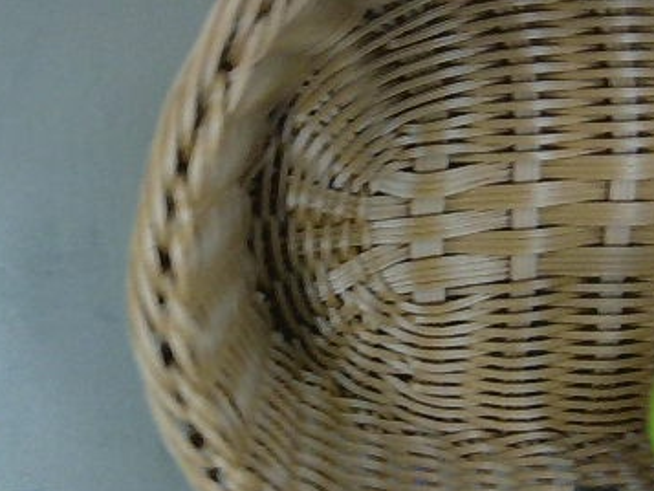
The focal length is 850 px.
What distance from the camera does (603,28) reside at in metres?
0.289

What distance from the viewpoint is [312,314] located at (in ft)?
0.983

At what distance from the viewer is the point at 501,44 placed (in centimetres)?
28.5

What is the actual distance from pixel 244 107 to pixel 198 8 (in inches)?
2.34

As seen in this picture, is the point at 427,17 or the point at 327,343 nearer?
the point at 427,17

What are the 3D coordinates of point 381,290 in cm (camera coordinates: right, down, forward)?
(1.9, 1.5, 29.9)

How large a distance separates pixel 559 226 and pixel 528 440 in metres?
0.077

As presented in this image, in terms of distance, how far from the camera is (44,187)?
273mm

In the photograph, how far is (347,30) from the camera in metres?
0.271

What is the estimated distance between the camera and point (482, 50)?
283mm

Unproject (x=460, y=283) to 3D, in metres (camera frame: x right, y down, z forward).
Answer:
(0.046, 0.013, 0.301)

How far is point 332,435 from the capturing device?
291 mm

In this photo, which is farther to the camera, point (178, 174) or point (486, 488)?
point (486, 488)

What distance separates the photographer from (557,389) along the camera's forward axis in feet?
1.036

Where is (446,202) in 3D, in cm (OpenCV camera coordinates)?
(4.0, -1.5, 29.5)

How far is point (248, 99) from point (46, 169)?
8.5 centimetres

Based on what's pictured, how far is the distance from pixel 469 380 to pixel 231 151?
0.423ft

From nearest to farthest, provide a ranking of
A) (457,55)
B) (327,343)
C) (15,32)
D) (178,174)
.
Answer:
(178,174) → (15,32) → (457,55) → (327,343)

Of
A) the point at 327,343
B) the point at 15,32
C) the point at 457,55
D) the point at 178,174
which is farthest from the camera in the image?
the point at 327,343

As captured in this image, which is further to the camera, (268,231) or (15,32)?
(268,231)

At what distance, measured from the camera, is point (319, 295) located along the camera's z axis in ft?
0.976

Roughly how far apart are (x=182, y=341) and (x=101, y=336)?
0.244ft

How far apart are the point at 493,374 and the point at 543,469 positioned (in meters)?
0.035
